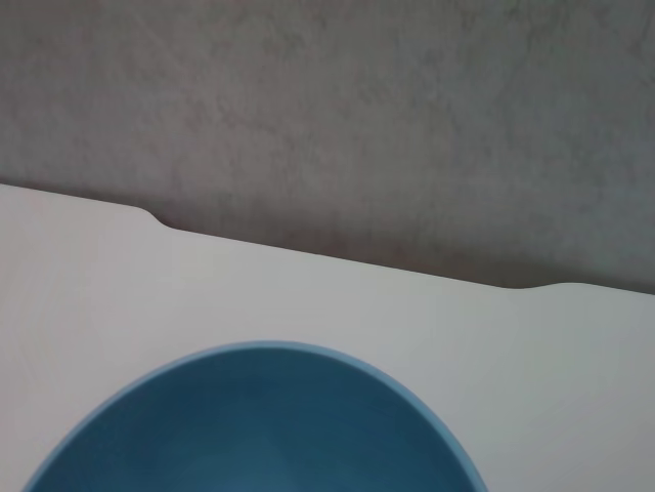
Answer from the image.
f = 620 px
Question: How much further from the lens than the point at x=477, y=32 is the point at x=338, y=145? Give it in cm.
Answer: 8.8

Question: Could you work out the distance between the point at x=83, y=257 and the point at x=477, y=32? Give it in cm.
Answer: 38.2

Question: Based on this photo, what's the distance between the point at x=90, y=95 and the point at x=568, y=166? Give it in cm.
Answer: 42.9

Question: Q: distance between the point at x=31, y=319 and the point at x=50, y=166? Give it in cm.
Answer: 23.6

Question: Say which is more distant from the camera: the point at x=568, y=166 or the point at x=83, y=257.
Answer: point at x=83, y=257

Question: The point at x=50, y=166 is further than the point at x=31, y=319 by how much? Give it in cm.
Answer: 17.7

